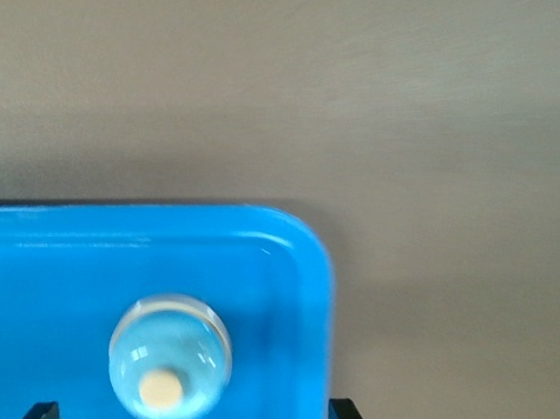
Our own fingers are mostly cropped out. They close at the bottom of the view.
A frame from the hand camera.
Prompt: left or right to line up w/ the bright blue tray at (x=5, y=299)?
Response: left

